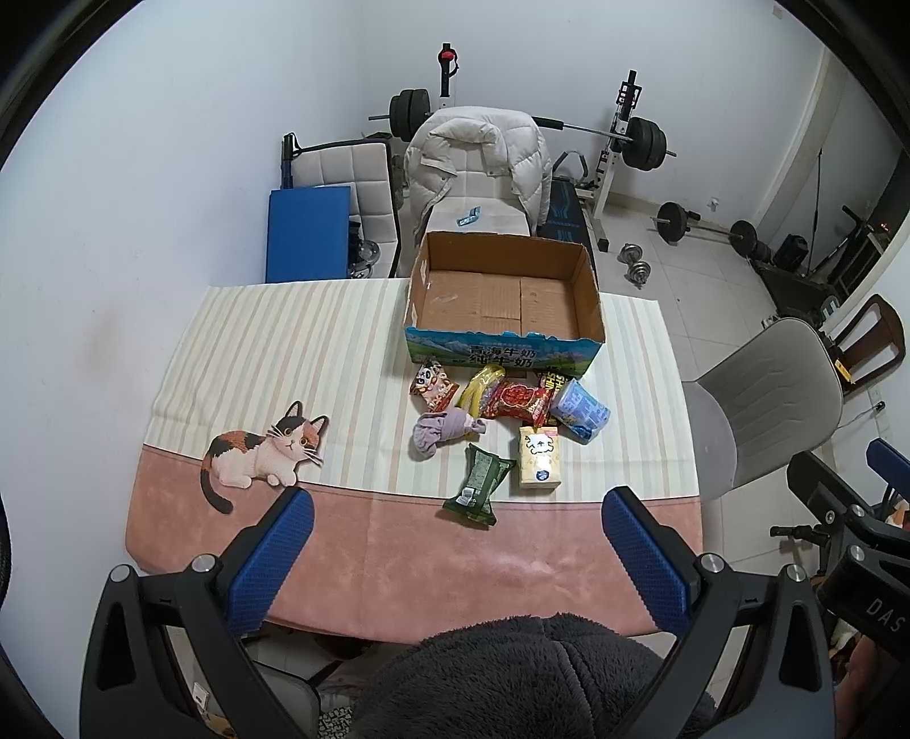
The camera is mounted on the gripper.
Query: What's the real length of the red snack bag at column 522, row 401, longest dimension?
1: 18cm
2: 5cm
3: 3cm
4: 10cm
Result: 4
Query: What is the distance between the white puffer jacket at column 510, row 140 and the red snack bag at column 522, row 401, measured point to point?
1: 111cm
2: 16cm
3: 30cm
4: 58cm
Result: 1
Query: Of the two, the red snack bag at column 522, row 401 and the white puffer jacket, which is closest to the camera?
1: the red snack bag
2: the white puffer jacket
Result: 1
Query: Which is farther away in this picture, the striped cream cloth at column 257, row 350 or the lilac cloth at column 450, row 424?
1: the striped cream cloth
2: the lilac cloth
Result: 1
